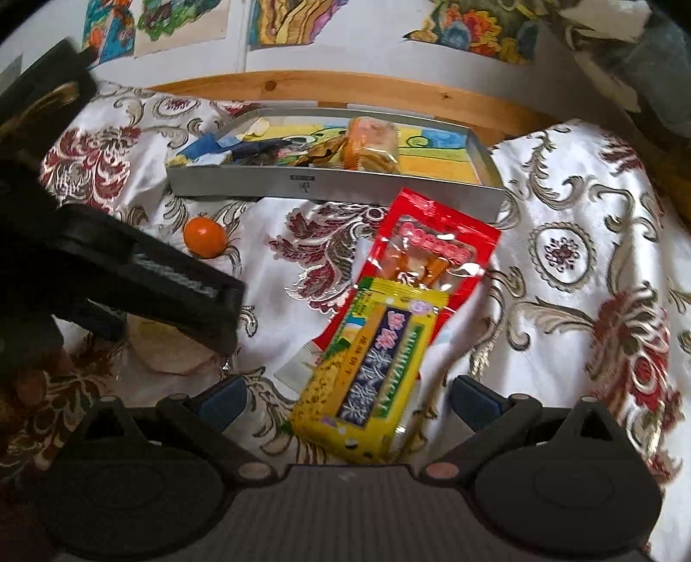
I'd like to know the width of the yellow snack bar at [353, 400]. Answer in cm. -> Something like 5.1 centimeters.
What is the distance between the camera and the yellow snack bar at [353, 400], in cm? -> 15.2 centimeters.
